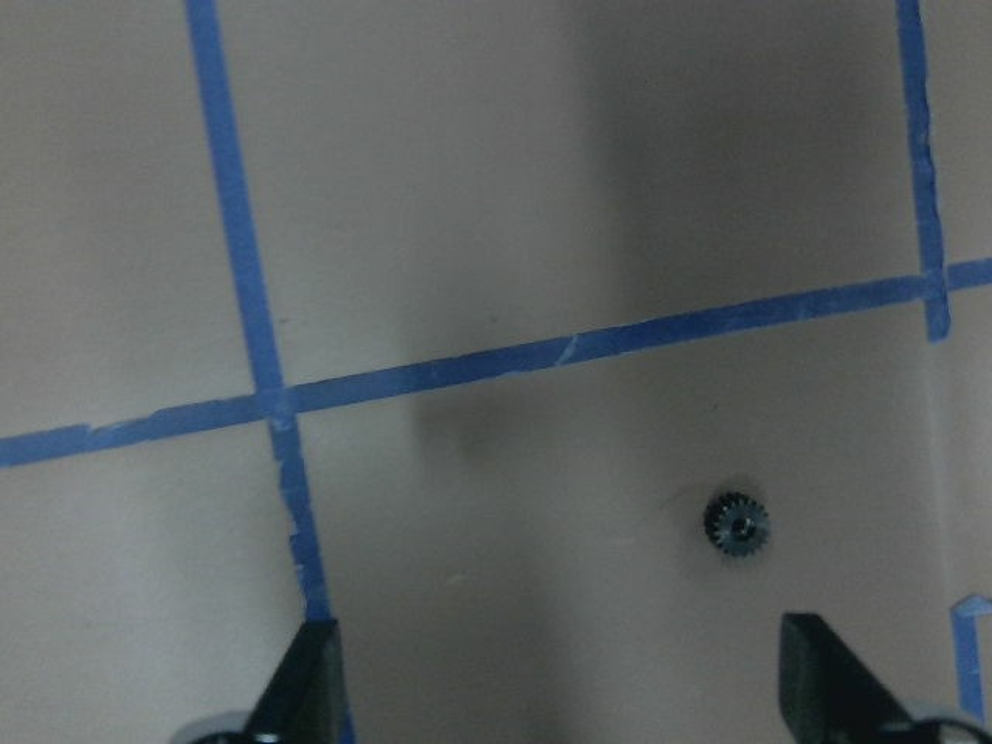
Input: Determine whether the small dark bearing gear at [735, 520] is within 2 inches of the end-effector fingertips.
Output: No
